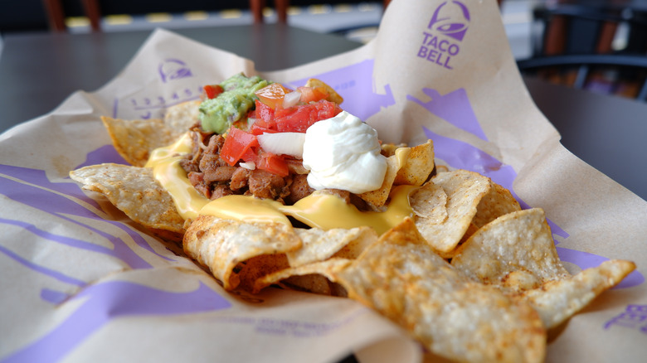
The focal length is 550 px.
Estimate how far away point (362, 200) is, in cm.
26.3
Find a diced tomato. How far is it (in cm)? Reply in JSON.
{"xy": [304, 116], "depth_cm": 27.0}
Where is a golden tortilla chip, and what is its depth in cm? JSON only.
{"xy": [512, 253], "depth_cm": 23.5}
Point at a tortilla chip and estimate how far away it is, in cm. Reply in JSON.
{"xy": [239, 249], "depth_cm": 21.8}
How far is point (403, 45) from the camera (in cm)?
32.8
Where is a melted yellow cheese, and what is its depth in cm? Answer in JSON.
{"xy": [273, 210], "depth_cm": 24.8}
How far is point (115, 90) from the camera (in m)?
0.371
